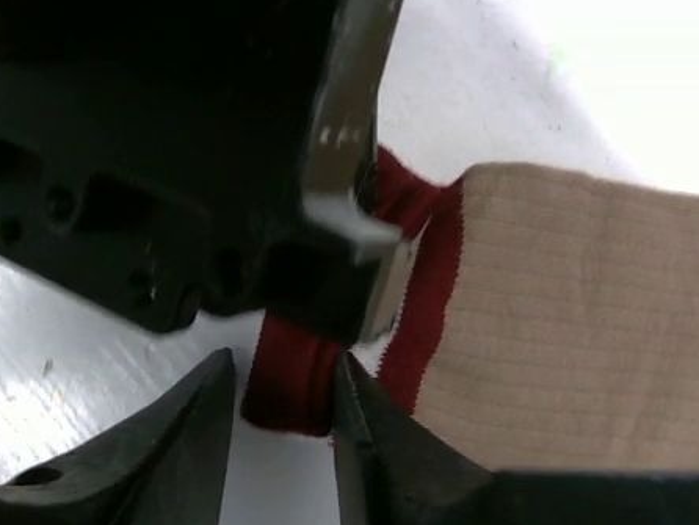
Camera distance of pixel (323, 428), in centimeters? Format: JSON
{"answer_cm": 14.6}
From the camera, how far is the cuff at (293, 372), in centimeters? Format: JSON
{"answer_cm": 14.2}
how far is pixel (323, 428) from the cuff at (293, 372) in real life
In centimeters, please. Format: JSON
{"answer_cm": 1.6}
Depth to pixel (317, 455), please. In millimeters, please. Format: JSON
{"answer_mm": 150}
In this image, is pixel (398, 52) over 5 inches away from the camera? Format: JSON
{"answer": true}
